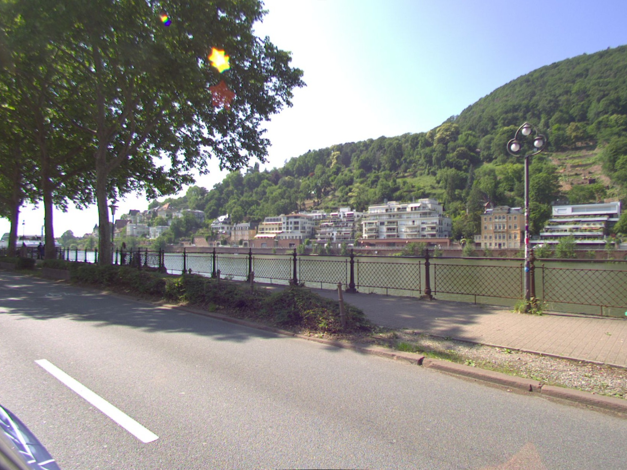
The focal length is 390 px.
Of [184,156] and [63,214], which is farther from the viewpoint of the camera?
[63,214]

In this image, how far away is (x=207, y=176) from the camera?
81.4 feet

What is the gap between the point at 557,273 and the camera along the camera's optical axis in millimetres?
8046

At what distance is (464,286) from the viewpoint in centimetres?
945

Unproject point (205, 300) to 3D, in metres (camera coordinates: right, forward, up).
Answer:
(-2.64, 9.68, -1.57)

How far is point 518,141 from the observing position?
8256 mm

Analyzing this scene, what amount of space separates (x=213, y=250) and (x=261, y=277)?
3406 millimetres

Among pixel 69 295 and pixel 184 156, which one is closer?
pixel 69 295

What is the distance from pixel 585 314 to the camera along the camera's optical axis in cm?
776

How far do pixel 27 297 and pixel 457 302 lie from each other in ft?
40.6

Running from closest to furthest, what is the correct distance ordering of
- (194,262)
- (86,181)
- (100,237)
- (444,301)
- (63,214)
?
1. (444,301)
2. (194,262)
3. (100,237)
4. (86,181)
5. (63,214)

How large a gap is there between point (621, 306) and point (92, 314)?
11.0 meters

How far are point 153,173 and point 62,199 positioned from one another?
26154 mm

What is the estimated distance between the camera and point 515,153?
823cm

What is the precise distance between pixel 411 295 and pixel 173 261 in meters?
12.8

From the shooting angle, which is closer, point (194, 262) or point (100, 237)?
point (194, 262)

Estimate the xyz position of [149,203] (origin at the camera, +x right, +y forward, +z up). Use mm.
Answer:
(-13845, 33583, 2643)

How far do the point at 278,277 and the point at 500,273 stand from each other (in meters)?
7.61

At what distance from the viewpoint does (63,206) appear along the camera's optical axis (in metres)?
51.6

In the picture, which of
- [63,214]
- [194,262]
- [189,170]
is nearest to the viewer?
[194,262]

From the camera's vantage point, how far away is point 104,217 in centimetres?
2004

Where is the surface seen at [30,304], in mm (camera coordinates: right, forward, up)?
(-7254, 10257, -1740)

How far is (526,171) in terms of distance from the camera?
8.02m
